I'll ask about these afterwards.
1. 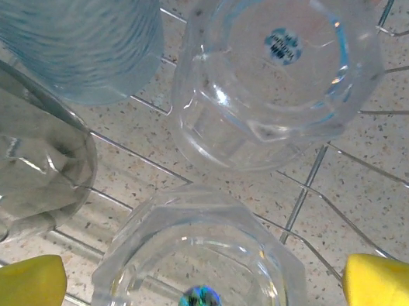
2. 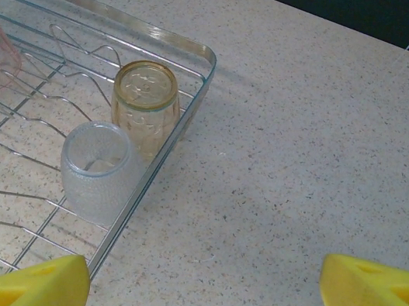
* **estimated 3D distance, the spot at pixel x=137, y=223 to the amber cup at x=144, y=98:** 5.0 inches
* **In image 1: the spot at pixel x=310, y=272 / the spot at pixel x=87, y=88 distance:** 7.3 inches
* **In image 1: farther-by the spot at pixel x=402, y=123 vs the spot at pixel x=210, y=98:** 5.1 inches
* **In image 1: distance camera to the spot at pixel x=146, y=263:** 3.4 inches
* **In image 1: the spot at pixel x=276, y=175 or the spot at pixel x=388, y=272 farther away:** the spot at pixel x=276, y=175
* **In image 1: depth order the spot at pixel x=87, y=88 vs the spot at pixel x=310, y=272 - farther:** the spot at pixel x=310, y=272
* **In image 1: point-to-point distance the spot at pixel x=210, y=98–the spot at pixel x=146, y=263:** 2.2 inches
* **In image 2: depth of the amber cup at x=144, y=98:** 10.1 inches
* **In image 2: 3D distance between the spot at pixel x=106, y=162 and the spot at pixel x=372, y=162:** 12.8 inches
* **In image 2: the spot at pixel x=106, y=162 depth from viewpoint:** 8.8 inches
